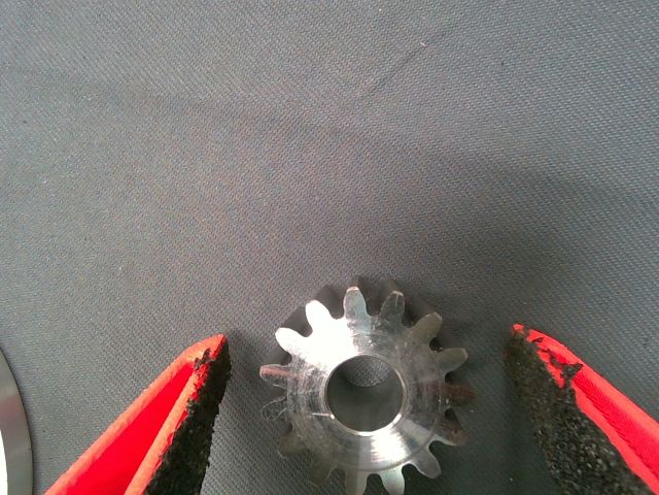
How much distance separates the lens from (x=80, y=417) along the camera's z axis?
0.334ft

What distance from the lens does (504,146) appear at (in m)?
0.10

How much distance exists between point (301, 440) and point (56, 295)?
0.08 m

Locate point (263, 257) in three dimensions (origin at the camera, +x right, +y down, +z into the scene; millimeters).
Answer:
(-18, 4, 100)

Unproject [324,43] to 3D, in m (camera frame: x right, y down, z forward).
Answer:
(-0.003, -0.050, 0.099)

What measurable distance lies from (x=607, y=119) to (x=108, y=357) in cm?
14.1

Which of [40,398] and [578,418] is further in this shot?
[40,398]

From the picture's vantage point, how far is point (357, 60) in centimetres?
10.0

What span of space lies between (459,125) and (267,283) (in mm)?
63

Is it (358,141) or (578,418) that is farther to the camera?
(358,141)

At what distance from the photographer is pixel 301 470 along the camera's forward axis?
10.0 centimetres

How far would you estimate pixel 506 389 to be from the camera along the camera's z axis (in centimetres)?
9.8

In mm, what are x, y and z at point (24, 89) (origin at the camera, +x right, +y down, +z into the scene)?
(-81, -40, 102)

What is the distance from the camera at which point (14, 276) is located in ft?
0.34

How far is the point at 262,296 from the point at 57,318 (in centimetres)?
5.5

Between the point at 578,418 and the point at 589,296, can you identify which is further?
the point at 589,296

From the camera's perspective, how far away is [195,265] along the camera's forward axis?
0.10m

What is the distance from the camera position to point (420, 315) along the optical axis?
0.09 meters

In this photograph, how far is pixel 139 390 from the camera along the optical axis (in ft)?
0.33

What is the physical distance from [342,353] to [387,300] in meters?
0.01

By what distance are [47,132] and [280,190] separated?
2.50 inches
